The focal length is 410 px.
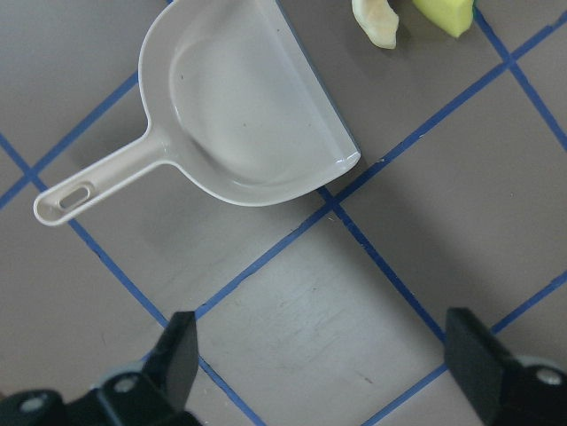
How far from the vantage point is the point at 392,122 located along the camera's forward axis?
44.6 centimetres

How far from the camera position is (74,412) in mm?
94

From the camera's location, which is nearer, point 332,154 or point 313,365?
point 332,154

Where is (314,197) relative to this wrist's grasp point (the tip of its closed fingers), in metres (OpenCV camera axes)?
(0.015, -0.055, 0.299)

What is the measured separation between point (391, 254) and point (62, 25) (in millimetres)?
429

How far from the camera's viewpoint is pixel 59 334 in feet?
1.583

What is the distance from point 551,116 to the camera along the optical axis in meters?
0.444

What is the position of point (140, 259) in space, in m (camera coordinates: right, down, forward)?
(-0.170, 0.054, 0.469)

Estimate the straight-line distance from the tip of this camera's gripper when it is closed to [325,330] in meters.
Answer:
0.338

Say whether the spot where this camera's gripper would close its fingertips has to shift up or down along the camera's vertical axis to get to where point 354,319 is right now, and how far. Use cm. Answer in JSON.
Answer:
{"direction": "down", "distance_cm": 8.5}

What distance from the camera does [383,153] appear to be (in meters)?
0.451

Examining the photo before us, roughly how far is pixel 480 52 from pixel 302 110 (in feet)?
0.645

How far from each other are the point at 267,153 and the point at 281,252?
112mm

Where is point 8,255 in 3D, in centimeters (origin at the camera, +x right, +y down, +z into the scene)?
(-32.1, 4.9, 46.9)

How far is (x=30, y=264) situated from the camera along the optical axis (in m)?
0.470

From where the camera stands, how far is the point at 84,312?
0.479 meters

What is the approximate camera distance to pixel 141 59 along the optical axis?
0.384m

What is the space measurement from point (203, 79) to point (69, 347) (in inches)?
13.61

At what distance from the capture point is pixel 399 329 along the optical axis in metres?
0.481

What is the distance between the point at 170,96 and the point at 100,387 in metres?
0.385

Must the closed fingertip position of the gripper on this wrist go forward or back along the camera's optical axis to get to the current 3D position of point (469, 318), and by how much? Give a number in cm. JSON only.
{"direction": "back", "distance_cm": 2.8}

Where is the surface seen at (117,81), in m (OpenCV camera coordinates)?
(-0.184, -0.139, 0.440)

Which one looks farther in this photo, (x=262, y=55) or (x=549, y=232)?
(x=549, y=232)

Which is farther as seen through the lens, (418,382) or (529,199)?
(418,382)

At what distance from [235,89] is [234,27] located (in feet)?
0.203
